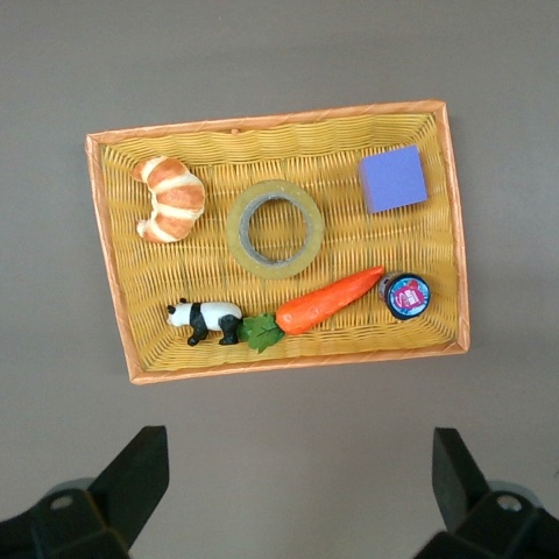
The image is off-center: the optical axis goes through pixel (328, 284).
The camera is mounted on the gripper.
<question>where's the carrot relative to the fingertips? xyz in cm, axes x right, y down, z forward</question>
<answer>[-1.7, -3.0, 37.2]</answer>
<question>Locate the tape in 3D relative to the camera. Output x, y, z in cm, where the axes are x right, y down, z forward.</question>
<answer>[-6.9, -10.4, 50.7]</answer>
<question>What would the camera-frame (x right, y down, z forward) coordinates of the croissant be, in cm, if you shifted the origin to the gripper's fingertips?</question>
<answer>[-15.7, -16.5, 33.9]</answer>
